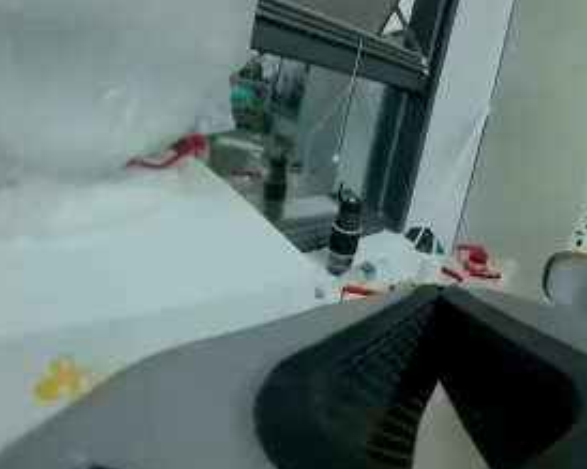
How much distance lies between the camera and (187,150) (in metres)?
0.295

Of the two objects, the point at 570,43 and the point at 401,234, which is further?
the point at 401,234

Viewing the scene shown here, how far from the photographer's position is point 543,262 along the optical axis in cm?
89.7

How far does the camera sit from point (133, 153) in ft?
0.782

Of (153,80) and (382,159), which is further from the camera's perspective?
(382,159)

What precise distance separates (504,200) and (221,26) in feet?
3.557

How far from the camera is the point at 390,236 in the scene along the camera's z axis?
4.380ft

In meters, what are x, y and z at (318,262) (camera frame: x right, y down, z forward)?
(0.079, 0.092, 1.128)

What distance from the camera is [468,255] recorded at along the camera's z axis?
3.326ft

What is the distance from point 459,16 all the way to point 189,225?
1.255 meters

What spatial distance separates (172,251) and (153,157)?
98 millimetres

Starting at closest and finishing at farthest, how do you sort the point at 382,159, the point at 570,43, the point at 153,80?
the point at 153,80 < the point at 570,43 < the point at 382,159

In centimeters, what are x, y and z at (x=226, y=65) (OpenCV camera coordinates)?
(-5.7, -11.9, 23.1)

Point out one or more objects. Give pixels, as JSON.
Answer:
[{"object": "dispenser", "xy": [73, 290]}]

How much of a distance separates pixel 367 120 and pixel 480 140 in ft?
1.834

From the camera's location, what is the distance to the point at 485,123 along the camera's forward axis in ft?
3.125

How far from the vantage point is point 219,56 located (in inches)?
8.55

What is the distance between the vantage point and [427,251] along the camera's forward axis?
4.004ft
